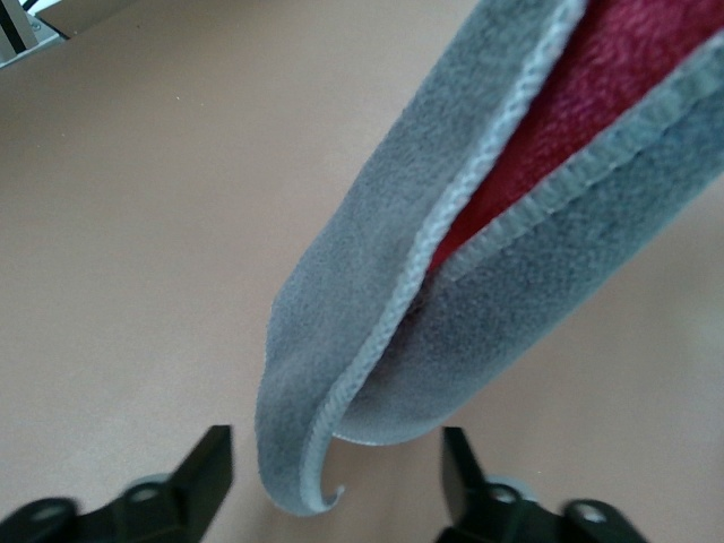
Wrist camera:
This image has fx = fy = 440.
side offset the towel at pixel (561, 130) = 0.05 metres to the right.
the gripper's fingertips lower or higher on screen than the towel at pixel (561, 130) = Lower.
